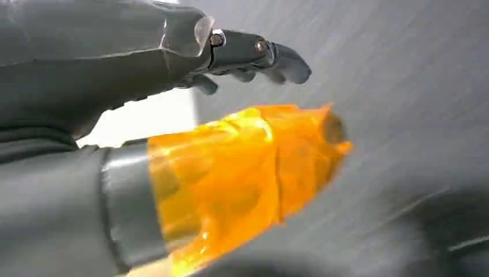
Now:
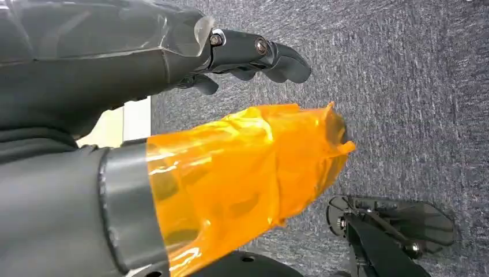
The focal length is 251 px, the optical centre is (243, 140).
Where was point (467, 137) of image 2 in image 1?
out of view
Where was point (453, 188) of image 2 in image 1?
out of view
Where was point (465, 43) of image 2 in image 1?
out of view
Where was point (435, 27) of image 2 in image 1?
out of view
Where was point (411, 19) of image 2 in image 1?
out of view
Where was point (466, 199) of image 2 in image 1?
out of view
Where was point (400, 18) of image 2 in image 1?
out of view
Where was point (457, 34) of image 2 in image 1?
out of view
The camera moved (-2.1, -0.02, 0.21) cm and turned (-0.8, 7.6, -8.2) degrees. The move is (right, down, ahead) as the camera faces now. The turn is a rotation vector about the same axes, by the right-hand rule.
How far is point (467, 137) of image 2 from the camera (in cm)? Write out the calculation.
Match in image 1: out of view, so can't triangulate
Depth by eye ≈ 42.2 cm
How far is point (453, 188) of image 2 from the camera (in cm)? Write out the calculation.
Match in image 1: out of view, so can't triangulate
Depth by eye ≈ 43.3 cm
